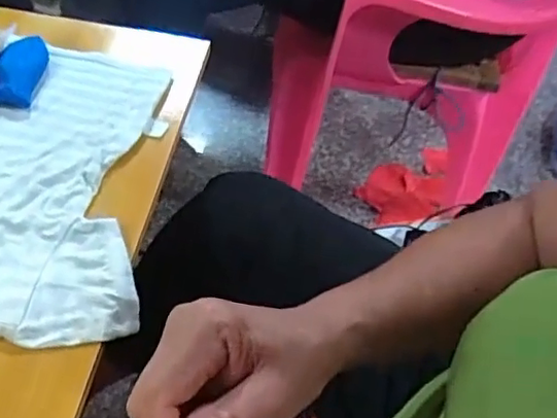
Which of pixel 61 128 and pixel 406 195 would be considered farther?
pixel 406 195

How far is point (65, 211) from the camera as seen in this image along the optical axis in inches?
20.42

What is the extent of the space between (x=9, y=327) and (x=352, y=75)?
0.630 meters

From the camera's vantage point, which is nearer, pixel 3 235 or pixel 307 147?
pixel 3 235

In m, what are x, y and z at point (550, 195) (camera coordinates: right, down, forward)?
(0.172, -0.009, 0.430)

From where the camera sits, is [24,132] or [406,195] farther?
[406,195]

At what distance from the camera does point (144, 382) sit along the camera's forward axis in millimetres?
283

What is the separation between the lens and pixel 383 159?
127.8 cm

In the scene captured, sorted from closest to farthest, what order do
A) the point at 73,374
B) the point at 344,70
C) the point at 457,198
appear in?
the point at 73,374, the point at 344,70, the point at 457,198

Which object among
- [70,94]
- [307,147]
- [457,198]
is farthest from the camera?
[457,198]

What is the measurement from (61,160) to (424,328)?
1.147 feet

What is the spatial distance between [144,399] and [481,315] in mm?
174

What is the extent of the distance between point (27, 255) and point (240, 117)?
84.6 cm

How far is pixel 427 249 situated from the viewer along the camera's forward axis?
15.97 inches

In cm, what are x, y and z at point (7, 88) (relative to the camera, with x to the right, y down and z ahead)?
(-25.8, -11.6, 58.1)

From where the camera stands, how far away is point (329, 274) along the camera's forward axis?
26.03 inches

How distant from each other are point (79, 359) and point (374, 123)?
0.991m

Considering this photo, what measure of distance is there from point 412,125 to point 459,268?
950mm

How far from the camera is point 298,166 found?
109.3 cm

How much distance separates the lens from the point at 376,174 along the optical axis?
122.4 cm

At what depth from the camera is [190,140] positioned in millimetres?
1224

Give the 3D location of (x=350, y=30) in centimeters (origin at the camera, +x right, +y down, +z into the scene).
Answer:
(9.3, -23.2, 83.6)

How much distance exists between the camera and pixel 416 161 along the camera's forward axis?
4.196ft
